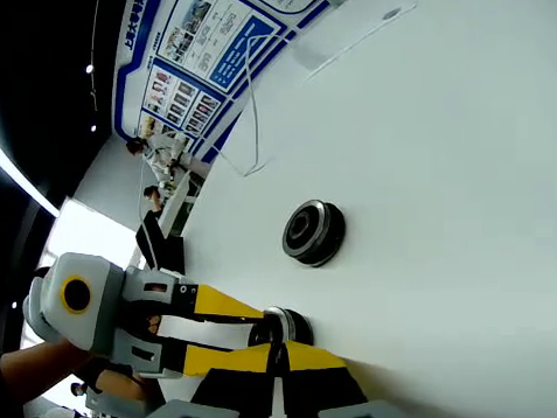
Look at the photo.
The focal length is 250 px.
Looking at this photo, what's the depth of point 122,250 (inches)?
~137.1 in
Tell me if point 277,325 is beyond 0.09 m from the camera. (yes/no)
yes
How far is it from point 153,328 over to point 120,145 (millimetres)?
~4403 mm
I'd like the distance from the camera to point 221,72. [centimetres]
~227.7 cm
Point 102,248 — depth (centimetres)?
~329.7 cm
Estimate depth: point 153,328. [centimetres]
~44.5 cm
